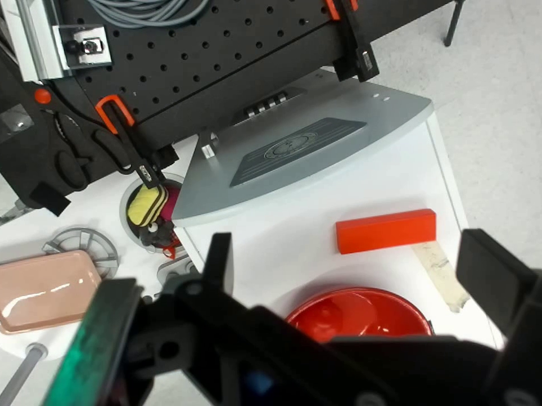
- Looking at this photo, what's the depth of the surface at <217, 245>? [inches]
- 5.6 in
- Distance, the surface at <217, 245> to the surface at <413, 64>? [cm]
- 117.9 cm
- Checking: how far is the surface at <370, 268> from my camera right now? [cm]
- 41.6 cm
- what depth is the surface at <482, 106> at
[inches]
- 48.1 in
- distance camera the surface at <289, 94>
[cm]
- 65.9 cm
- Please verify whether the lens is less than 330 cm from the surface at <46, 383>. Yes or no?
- yes
